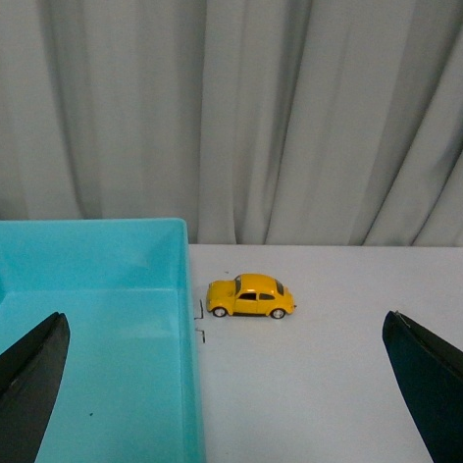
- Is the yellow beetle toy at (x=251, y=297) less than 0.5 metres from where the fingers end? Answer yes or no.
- Yes
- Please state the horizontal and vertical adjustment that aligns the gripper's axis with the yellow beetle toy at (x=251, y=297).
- Right 0.068 metres, down 0.221 metres
